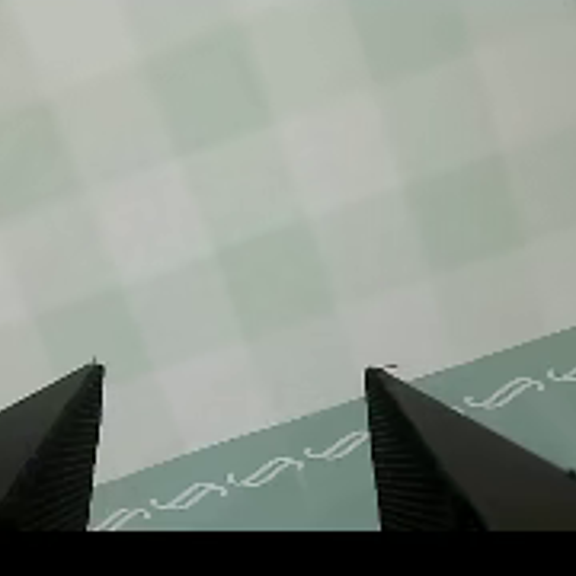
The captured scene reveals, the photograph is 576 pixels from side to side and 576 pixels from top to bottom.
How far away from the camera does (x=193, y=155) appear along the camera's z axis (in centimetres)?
29.5

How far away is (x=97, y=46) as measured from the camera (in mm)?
283

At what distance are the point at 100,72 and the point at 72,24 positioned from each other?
0.020 meters

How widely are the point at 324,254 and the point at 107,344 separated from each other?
0.314 feet

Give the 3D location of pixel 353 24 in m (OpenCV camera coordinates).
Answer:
(0.024, -0.098, 0.286)

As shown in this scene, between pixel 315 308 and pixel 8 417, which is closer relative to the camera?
pixel 8 417

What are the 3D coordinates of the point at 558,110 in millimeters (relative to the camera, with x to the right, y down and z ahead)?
(103, -68, 298)

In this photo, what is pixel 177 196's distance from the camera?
0.298m

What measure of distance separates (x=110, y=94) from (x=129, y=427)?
137mm

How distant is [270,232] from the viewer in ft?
0.997

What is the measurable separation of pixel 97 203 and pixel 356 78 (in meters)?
0.111

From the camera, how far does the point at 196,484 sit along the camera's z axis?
12.96 inches

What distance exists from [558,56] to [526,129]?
0.094ft

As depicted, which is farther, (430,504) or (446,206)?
(446,206)

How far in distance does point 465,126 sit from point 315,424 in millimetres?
135

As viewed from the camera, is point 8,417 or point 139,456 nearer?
point 8,417

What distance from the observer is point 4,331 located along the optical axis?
0.308 meters

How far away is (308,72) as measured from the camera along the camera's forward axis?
0.949 ft

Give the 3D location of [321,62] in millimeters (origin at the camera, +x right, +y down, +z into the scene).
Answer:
(13, -85, 289)

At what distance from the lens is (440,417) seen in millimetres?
99

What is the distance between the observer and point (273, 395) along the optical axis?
32.1 cm
